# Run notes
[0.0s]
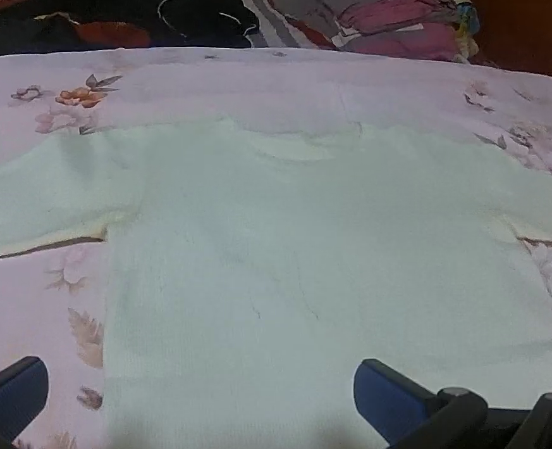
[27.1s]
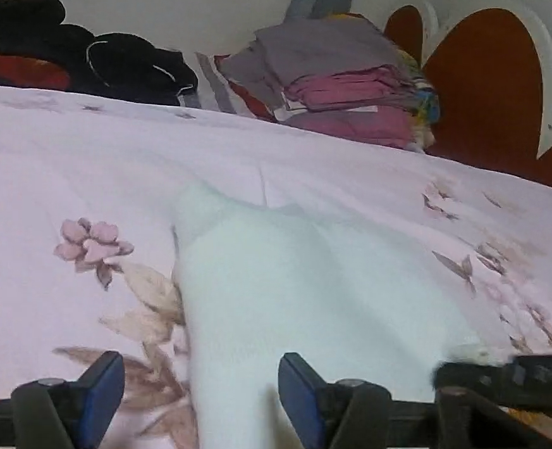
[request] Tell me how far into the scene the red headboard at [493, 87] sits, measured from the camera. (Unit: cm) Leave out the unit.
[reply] 137.7
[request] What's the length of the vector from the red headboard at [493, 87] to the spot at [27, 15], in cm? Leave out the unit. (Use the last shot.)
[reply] 145.8
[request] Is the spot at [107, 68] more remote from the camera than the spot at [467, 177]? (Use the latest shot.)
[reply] yes
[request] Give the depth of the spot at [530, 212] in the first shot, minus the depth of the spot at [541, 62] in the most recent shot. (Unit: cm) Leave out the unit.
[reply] -72.8
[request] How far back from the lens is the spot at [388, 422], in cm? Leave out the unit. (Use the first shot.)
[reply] 11.9
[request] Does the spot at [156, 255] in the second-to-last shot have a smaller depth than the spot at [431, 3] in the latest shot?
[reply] yes
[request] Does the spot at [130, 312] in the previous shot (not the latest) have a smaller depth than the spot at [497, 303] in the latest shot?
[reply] yes
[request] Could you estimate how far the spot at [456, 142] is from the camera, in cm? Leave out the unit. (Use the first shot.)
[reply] 54.5
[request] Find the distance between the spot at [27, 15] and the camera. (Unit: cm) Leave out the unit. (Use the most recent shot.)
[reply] 116.7
